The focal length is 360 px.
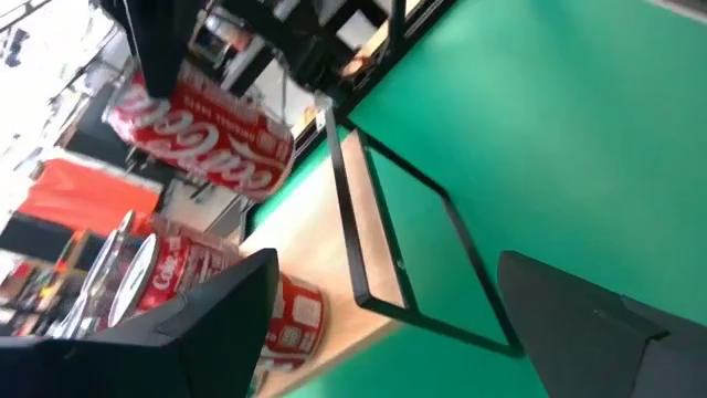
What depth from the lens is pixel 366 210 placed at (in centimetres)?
27.5

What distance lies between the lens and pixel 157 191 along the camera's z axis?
16.434ft

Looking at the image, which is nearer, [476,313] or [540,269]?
[540,269]

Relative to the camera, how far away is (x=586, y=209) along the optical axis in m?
0.302

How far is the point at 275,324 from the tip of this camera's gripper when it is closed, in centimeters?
14.0

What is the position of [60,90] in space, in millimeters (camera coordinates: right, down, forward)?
(-3528, -1336, 4207)

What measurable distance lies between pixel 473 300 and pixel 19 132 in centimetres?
559.0

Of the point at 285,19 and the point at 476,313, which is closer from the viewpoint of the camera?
the point at 476,313

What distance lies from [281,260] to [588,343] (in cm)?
29.4

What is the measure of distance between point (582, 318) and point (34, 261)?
503.0 cm

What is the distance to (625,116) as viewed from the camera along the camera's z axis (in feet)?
1.018

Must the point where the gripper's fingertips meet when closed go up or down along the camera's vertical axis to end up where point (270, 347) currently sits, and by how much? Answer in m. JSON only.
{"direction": "down", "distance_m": 0.072}

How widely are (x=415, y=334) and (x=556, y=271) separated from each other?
30.9 cm

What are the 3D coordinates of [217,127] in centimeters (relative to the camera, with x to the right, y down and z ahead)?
(-9.5, -5.1, 24.3)

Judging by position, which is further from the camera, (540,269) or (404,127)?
(404,127)

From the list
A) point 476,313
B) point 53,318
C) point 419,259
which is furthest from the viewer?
point 53,318

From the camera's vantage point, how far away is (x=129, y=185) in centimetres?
481.4

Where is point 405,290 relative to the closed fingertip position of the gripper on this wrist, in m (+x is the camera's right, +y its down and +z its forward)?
(0.020, 0.034, 0.108)

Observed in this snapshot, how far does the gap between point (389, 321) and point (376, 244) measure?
5.7cm

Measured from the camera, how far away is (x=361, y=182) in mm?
298

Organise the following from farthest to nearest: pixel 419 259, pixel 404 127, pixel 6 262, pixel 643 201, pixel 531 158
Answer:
pixel 6 262 > pixel 404 127 > pixel 419 259 > pixel 531 158 > pixel 643 201

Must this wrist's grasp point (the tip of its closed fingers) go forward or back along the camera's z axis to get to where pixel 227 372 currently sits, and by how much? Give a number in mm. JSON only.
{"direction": "back", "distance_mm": 36}

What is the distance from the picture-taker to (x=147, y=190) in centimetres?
493.9

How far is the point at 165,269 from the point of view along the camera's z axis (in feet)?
0.624

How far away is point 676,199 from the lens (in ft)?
0.843

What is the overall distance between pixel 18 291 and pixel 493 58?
510.5 cm

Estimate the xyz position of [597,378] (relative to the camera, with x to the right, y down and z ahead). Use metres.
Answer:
(0.047, 0.034, 0.069)
